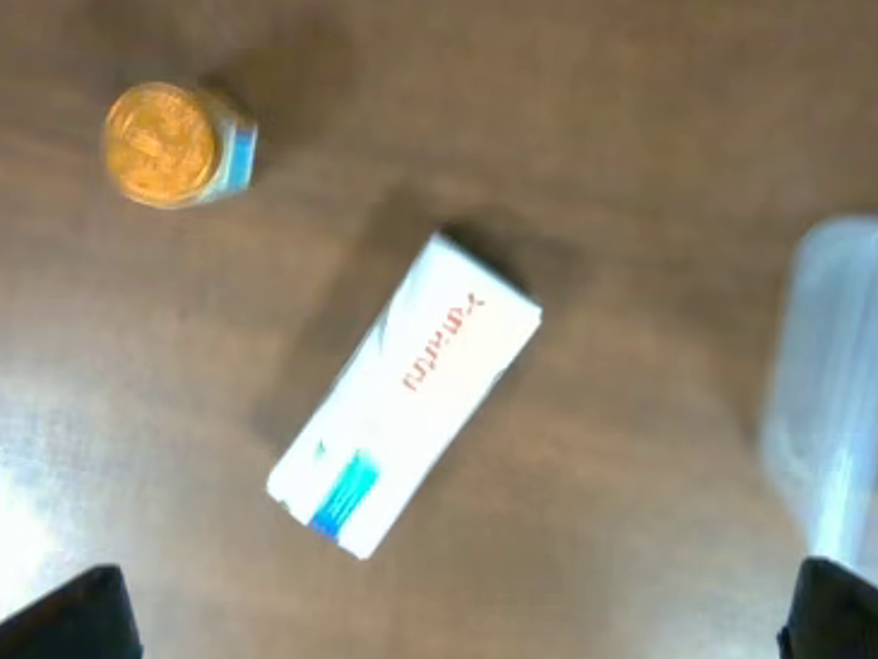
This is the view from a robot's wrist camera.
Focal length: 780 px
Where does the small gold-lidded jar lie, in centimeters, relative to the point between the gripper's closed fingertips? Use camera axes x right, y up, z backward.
(-9.6, 9.8, -16.7)
